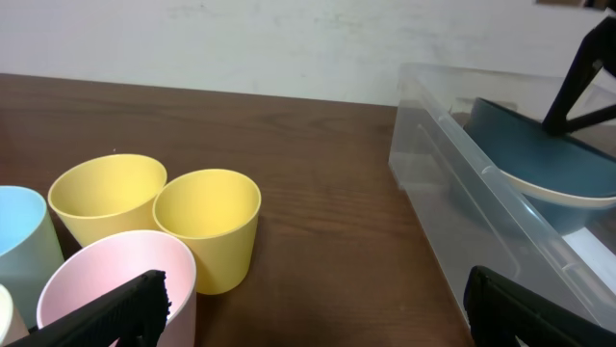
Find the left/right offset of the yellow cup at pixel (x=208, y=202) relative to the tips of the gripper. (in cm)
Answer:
8.9 cm to the left or so.
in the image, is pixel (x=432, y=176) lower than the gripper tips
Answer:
No.
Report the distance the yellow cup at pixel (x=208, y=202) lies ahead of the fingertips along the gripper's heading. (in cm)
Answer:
16.4 cm more.
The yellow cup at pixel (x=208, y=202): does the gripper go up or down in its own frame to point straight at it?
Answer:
Move down.
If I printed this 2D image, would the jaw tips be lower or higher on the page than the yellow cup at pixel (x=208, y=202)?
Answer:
The jaw tips are lower in the 2D image.
